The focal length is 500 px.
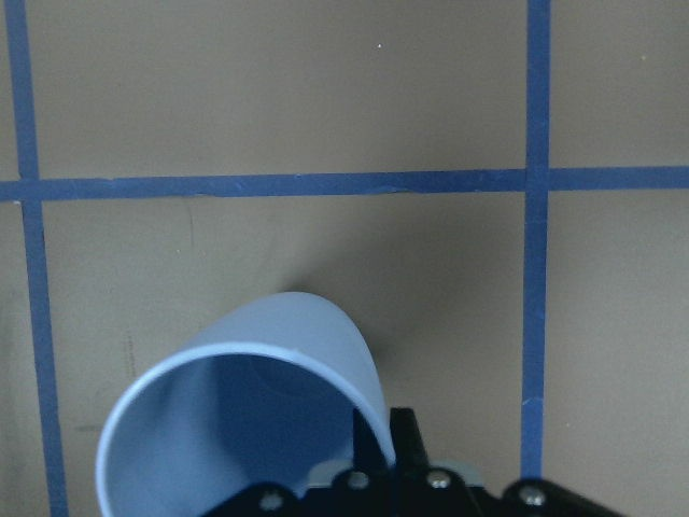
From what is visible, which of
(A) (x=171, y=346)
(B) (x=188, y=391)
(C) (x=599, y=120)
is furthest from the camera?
(A) (x=171, y=346)

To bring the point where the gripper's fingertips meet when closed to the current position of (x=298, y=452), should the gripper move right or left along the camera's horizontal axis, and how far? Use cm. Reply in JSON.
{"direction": "left", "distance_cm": 3.1}

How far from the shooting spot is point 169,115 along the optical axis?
22.9cm

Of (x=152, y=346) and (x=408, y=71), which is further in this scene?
(x=152, y=346)

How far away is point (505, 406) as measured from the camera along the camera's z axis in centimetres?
23.5

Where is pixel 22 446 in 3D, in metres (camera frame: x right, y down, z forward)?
(-0.165, 0.096, 0.253)

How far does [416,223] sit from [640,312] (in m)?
0.109

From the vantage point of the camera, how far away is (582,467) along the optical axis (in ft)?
0.773

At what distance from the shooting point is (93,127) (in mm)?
232

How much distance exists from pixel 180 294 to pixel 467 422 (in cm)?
14.9

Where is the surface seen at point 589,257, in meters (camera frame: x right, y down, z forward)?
(0.109, 0.000, 0.224)

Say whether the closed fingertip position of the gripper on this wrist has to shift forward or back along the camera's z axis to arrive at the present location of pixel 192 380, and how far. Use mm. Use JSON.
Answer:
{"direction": "forward", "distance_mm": 26}

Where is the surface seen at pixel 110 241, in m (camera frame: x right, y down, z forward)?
(-0.112, -0.008, 0.237)

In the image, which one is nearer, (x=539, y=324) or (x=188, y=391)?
(x=188, y=391)

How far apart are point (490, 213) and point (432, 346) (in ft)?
0.217

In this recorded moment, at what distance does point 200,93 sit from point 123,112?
38 mm

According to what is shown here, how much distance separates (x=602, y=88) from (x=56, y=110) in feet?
0.806

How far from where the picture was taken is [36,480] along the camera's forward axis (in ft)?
0.835

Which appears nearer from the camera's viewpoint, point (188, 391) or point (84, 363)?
point (188, 391)

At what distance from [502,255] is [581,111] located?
0.071 metres

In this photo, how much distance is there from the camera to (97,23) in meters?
0.226

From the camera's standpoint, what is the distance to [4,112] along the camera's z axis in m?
0.233

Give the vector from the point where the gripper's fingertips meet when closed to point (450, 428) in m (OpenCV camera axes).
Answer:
(0.037, 0.023, 0.077)

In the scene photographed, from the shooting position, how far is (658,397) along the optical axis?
23.0cm

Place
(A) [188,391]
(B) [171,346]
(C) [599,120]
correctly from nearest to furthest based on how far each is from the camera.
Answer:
1. (A) [188,391]
2. (C) [599,120]
3. (B) [171,346]

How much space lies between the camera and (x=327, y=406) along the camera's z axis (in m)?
0.224

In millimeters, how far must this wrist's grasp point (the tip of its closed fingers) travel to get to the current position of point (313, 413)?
67
